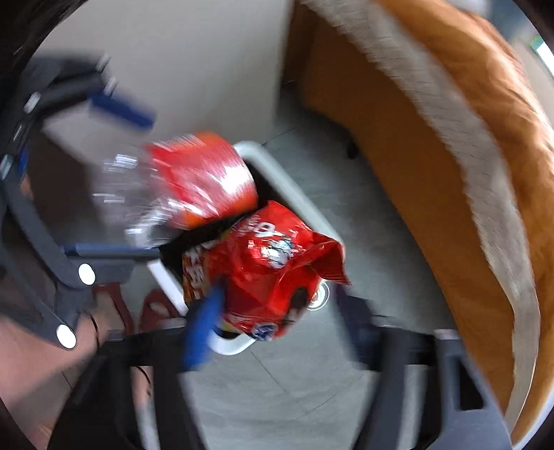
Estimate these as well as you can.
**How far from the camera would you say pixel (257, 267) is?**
106 millimetres

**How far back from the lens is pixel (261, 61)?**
262 millimetres

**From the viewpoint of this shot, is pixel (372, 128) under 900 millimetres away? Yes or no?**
yes

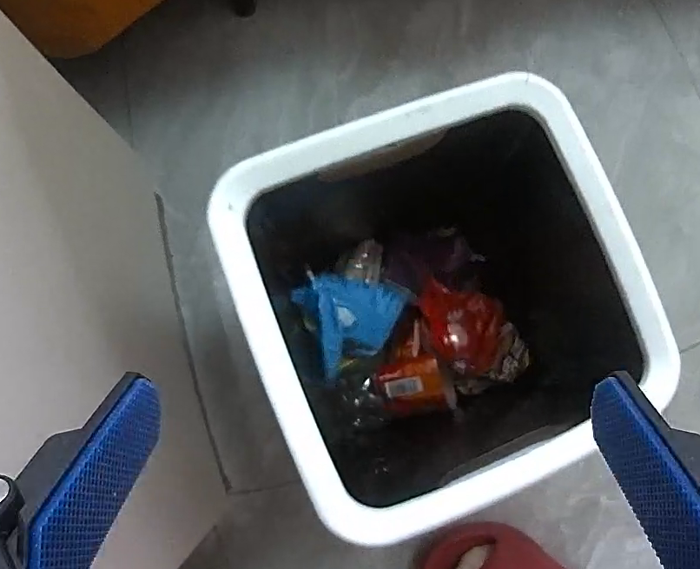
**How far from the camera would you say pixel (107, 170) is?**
379 millimetres

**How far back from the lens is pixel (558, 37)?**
603 millimetres

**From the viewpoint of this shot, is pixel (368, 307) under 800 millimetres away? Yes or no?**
yes

